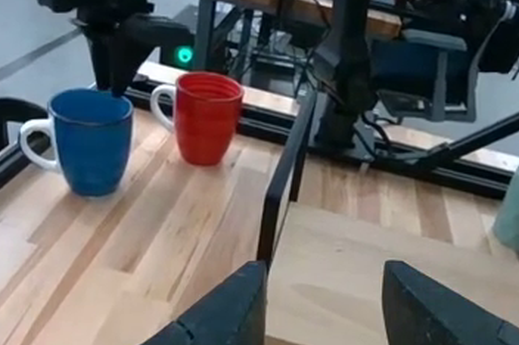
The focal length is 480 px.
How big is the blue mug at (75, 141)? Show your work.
Actual size: about 10.3 cm
Endpoints: (64, 175), (92, 90)
Size in pixels = sqrt((92 - 64)^2 + (175 - 90)^2) = 89 px
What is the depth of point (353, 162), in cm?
73.9
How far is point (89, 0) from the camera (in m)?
0.456
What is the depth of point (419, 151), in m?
0.775
